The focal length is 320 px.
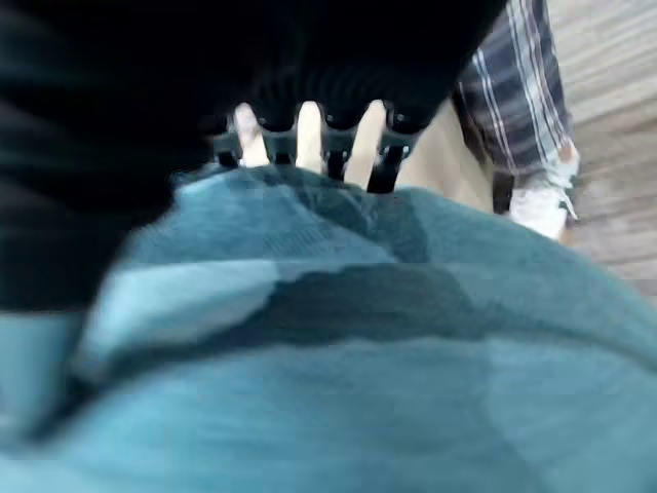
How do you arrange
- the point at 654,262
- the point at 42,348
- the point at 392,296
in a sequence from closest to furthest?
the point at 42,348 < the point at 392,296 < the point at 654,262

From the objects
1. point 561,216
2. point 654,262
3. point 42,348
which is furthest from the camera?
point 561,216

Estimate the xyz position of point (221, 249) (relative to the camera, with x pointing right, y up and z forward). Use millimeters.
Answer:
(-28, 4, 99)

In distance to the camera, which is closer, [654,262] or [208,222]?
[208,222]

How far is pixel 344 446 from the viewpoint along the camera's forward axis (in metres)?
0.063

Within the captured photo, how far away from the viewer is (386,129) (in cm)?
10.7

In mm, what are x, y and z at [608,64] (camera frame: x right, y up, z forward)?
(668, 448, 721)

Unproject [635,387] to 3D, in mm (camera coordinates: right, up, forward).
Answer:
(74, -29, 73)

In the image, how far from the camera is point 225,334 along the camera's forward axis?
0.080 m

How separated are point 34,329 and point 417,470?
0.251 ft

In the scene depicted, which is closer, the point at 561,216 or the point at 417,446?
the point at 417,446

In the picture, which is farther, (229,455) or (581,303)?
(581,303)

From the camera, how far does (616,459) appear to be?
0.213 ft

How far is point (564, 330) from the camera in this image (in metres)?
0.088

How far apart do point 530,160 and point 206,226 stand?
637mm

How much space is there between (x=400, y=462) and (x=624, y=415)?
51 mm

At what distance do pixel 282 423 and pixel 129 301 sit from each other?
0.174 feet

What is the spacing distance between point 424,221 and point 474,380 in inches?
2.11

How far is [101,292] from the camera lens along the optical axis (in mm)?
62

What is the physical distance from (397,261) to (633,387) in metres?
0.061

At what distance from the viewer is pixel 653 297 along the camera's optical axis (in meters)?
0.410

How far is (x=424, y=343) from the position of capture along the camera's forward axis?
3.21 inches

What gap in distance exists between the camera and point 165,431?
67 millimetres
